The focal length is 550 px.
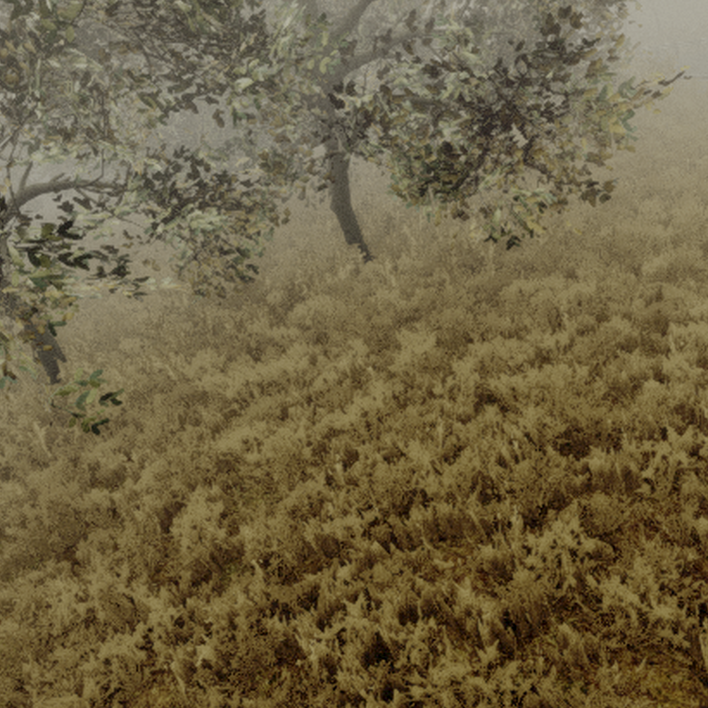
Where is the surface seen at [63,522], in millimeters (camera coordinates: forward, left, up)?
(6421, 3081, -1804)

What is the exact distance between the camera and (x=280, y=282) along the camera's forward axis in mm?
11828

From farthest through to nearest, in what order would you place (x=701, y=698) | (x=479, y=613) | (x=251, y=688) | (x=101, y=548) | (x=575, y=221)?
(x=575, y=221)
(x=101, y=548)
(x=251, y=688)
(x=479, y=613)
(x=701, y=698)

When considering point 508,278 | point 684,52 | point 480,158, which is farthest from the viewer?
point 684,52

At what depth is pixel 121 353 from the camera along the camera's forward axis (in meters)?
10.4

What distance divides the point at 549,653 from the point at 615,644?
1.41 ft

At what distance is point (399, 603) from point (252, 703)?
1.15 meters

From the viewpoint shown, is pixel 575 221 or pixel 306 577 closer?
pixel 306 577

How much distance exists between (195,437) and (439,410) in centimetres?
302

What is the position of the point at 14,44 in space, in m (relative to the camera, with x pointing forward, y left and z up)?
(6.51, 3.70, 3.44)

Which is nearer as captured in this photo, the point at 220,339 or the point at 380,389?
the point at 380,389

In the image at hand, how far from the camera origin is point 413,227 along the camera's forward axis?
12.2 meters

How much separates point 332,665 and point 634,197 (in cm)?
997

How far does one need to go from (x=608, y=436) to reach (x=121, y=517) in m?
5.22

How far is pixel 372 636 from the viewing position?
13.1ft

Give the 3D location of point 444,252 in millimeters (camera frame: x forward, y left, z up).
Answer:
(9764, -1667, 1823)

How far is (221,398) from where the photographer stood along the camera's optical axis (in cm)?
775

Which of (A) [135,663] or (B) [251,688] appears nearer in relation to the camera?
(B) [251,688]

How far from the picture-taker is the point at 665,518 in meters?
4.36

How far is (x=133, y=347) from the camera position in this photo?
414 inches

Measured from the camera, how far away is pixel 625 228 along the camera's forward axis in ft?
28.4

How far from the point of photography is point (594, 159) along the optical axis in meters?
7.25

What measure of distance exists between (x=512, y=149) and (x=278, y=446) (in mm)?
4622
